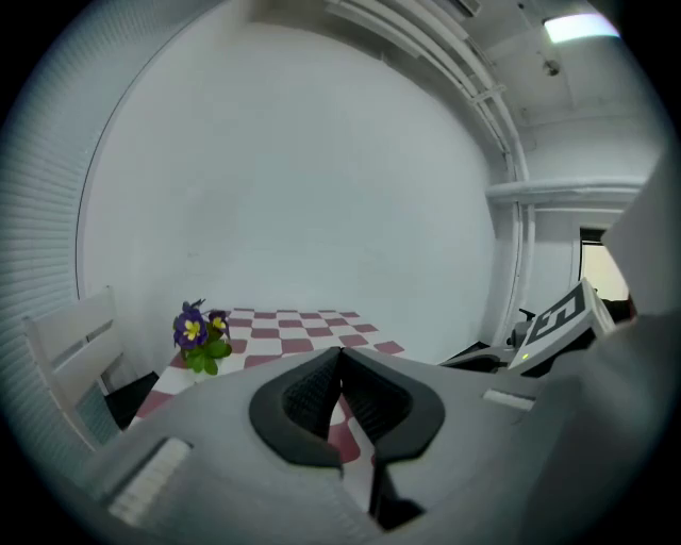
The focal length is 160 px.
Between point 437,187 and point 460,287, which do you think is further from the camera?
point 460,287

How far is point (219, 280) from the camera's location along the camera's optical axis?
1.766 ft

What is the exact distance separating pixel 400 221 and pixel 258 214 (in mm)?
726

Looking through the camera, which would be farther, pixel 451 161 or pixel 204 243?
pixel 451 161

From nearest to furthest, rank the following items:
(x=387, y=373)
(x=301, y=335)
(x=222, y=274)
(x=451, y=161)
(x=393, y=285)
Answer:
(x=387, y=373) → (x=301, y=335) → (x=222, y=274) → (x=393, y=285) → (x=451, y=161)

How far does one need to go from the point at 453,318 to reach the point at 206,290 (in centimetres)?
177.5

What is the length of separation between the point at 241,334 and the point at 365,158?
928 mm

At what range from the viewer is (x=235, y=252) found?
1.817ft

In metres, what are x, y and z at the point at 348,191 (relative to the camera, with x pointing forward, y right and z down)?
(0.710, 0.036, -0.380)

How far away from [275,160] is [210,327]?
659 mm

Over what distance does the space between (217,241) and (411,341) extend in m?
1.25

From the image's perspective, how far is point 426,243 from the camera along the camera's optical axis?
0.97m

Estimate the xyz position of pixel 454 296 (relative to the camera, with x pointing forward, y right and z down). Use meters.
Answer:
(1.224, 0.996, 0.218)

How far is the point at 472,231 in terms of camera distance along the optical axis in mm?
1269

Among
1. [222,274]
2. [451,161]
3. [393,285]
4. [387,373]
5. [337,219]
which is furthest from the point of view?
[451,161]

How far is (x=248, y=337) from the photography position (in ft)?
1.29

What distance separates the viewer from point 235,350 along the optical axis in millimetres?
326

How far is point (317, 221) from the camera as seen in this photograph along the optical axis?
671 millimetres

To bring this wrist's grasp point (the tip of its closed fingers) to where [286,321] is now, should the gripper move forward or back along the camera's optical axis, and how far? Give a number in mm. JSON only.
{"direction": "forward", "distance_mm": 428}

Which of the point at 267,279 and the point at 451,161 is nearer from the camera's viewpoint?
the point at 267,279

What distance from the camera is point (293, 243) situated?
641 mm

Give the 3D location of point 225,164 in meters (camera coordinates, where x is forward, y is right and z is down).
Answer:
(0.483, -0.456, -0.423)

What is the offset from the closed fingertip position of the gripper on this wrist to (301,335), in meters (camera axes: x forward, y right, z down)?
(0.353, -0.127, 0.143)

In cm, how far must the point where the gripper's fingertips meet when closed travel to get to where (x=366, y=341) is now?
41.0

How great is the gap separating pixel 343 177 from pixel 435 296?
1018 millimetres

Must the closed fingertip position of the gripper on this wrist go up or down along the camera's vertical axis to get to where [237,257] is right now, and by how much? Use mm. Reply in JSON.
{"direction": "up", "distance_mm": 109}

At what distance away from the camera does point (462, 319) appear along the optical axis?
136.5 cm
